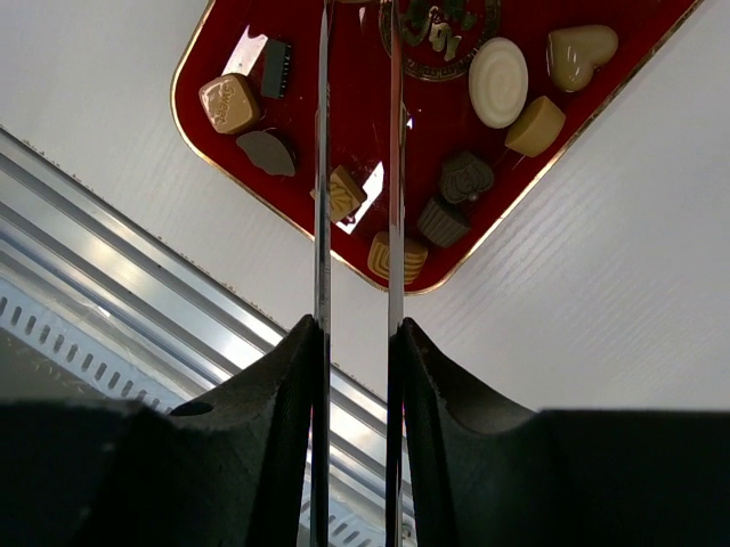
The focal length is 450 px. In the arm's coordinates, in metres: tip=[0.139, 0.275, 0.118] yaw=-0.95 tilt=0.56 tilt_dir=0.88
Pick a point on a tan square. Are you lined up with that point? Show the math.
Tan square: pixel (416, 253)
Going straight down, the gripper lands at: (385, 259)
Error right in the picture ≈ 0.015 m
Error up in the picture ≈ 0.003 m
Picture right, in the arm's axes = (cos(yaw), sin(yaw)) = (cos(-0.95), sin(-0.95)) = (0.582, -0.813)
Picture up, in the arm's axes = (-sin(yaw), cos(yaw)) = (0.813, 0.582)
Move = error right × picture right + error up × picture up = 0.015 × (0.582, -0.813) + 0.003 × (0.813, 0.582) = (0.011, -0.010) m
Target = tip + move = (0.139, 0.275) + (0.011, -0.010) = (0.150, 0.265) m
Length of the move = √(0.011² + (-0.010)²) = 0.015 m
Lined up (within 0.02 m)? 0.015 < 0.02, so yes
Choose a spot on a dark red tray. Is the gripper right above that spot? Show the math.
Dark red tray: pixel (447, 128)
Going straight down, the gripper lands at: (385, 259)
Error right in the picture ≈ 0.026 m
Error up in the picture ≈ 0.062 m
Picture right, in the arm's axes = (cos(yaw), sin(yaw)) = (cos(-0.95), sin(-0.95)) = (0.582, -0.813)
Picture up, in the arm's axes = (-sin(yaw), cos(yaw)) = (0.813, 0.582)
Move = error right × picture right + error up × picture up = 0.026 × (0.582, -0.813) + 0.062 × (0.813, 0.582) = (0.066, 0.015) m
Target = tip + move = (0.139, 0.275) + (0.066, 0.015) = (0.205, 0.290) m
Length of the move = √(0.066² + 0.015²) = 0.068 m
Lined up (within 0.02 m)? 0.068 ≥ 0.02, so no
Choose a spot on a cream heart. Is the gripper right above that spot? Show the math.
Cream heart: pixel (578, 50)
Going straight down, the gripper lands at: (385, 259)
Error right in the picture ≈ 0.080 m
Error up in the picture ≈ 0.095 m
Picture right, in the arm's axes = (cos(yaw), sin(yaw)) = (cos(-0.95), sin(-0.95)) = (0.582, -0.813)
Picture up, in the arm's axes = (-sin(yaw), cos(yaw)) = (0.813, 0.582)
Move = error right × picture right + error up × picture up = 0.080 × (0.582, -0.813) + 0.095 × (0.813, 0.582) = (0.124, -0.010) m
Target = tip + move = (0.139, 0.275) + (0.124, -0.010) = (0.263, 0.265) m
Length of the move = √(0.124² + (-0.010)²) = 0.124 m
Lined up (within 0.02 m)? 0.124 ≥ 0.02, so no
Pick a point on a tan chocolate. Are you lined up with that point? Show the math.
Tan chocolate: pixel (226, 97)
Going straight down, the gripper lands at: (385, 259)
Error right in the picture ≈ -0.082 m
Error up in the picture ≈ 0.076 m
Picture right, in the arm's axes = (cos(yaw), sin(yaw)) = (cos(-0.95), sin(-0.95)) = (0.582, -0.813)
Picture up, in the arm's axes = (-sin(yaw), cos(yaw)) = (0.813, 0.582)
Move = error right × picture right + error up × picture up = -0.082 × (0.582, -0.813) + 0.076 × (0.813, 0.582) = (0.014, 0.111) m
Target = tip + move = (0.139, 0.275) + (0.014, 0.111) = (0.153, 0.386) m
Length of the move = √(0.014² + 0.111²) = 0.112 m
Lined up (within 0.02 m)? 0.112 ≥ 0.02, so no
